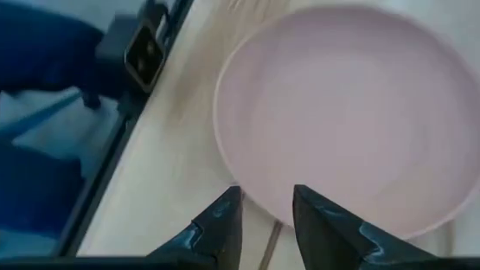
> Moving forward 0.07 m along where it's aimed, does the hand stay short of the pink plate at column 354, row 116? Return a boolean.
True
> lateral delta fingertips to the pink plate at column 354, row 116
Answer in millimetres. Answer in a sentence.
Relative to the jaws, the side-to-side position of the pink plate at column 354, row 116 is 84 mm right.
